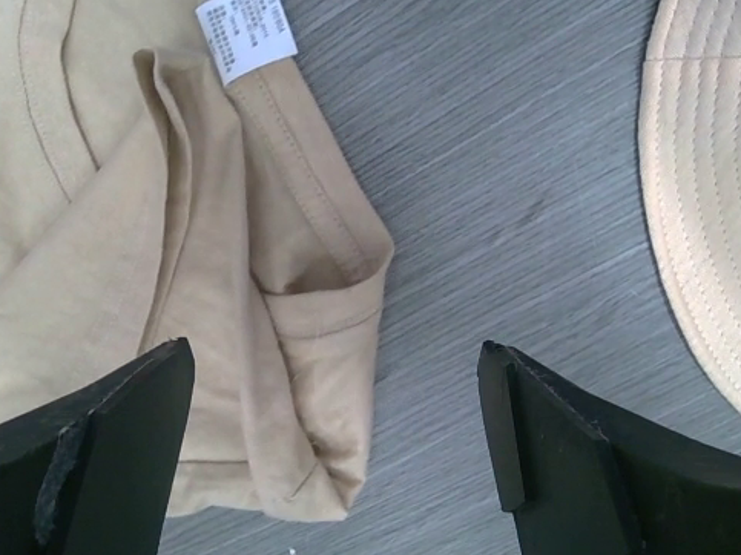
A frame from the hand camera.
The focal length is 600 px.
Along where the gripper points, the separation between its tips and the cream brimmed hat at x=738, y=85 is 9 centimeters.
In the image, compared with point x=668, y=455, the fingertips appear higher.
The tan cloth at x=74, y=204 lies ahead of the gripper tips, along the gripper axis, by 10 centimeters.
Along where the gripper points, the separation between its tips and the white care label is 13 centimeters.
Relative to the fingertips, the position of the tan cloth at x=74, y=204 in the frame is higher.
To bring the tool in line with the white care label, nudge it left.
